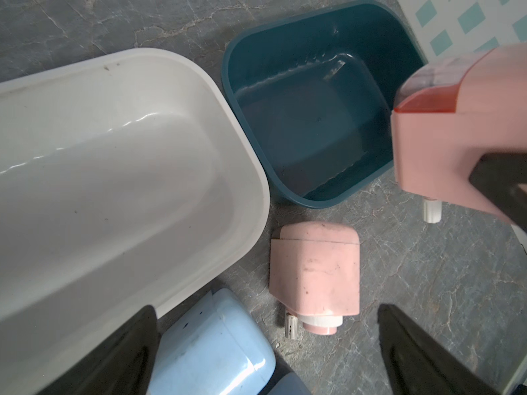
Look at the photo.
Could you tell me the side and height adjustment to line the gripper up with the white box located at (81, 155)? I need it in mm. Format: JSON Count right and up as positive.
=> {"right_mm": -160, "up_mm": 28}
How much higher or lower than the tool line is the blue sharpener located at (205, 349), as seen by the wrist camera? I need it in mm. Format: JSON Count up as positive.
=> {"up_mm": -48}
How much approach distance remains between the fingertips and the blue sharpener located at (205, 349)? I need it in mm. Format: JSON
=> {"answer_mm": 16}
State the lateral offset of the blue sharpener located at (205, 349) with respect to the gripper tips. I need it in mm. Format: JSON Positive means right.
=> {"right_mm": -35}
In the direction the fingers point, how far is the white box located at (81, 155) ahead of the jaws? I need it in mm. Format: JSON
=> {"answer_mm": 125}
